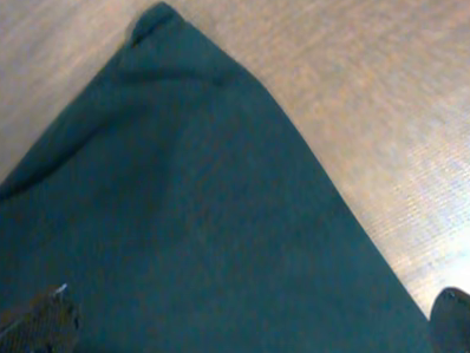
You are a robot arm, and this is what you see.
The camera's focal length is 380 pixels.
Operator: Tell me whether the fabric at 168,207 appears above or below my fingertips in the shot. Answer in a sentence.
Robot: In the shot, the fabric at 168,207 is above the fingertips.
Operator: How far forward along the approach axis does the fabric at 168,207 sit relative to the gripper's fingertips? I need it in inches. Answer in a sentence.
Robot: The remaining forward travel before the fingers are even with the fabric at 168,207 is 7 inches.
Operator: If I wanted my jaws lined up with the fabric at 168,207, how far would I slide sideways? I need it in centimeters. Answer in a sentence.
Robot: Lining my fingers up with the fabric at 168,207 takes a sideways move of 6 centimeters to the left.
